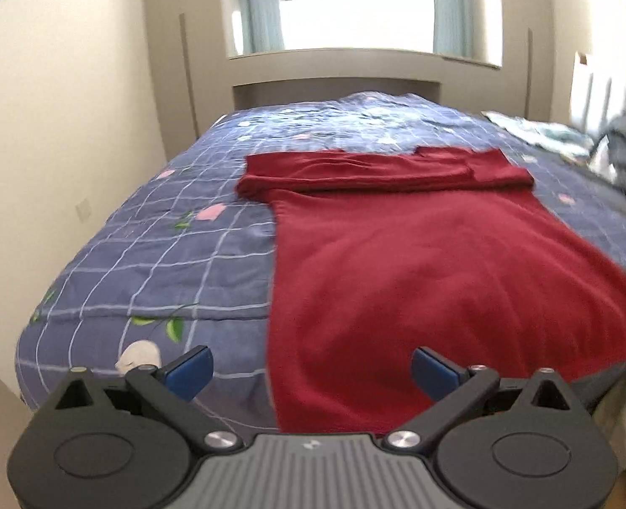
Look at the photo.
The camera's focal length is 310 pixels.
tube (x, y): Not in this picture
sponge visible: No
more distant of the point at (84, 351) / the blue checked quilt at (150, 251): The blue checked quilt at (150, 251)
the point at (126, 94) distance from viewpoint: 55.3 inches
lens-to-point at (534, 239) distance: 11.5 inches
